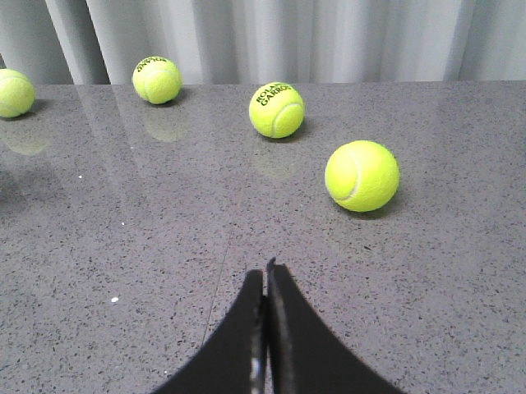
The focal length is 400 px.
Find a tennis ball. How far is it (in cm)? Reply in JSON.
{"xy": [362, 172], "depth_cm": 35.0}
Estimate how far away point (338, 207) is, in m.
0.395
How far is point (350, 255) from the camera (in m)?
0.344
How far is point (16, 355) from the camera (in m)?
0.287
